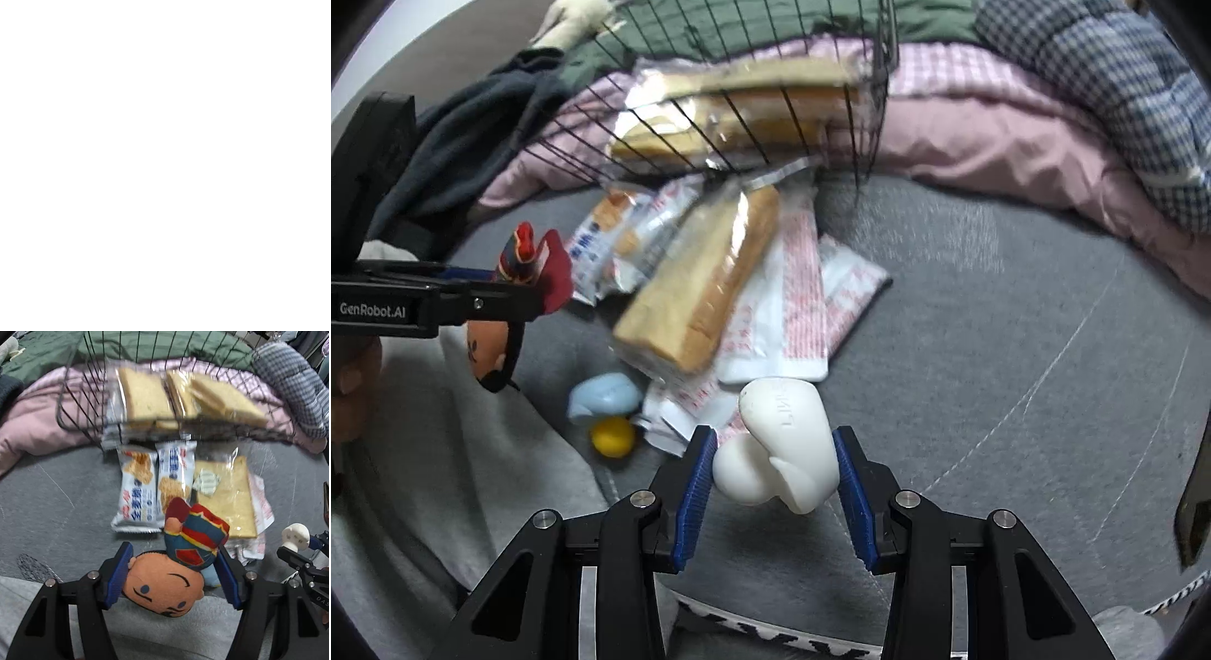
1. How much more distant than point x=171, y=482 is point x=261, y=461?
About 67 millimetres.
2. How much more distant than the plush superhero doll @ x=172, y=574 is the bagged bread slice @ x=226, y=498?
About 109 millimetres.
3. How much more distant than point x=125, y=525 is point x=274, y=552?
About 31 millimetres.
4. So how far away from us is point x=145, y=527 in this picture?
About 190 millimetres.
